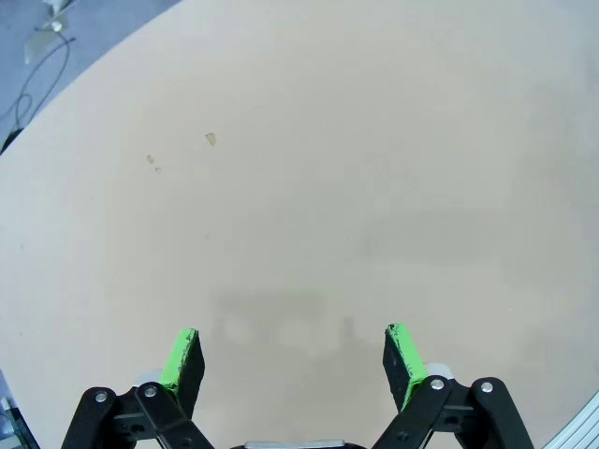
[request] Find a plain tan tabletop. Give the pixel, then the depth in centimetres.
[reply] (299, 168), 25.9 centimetres
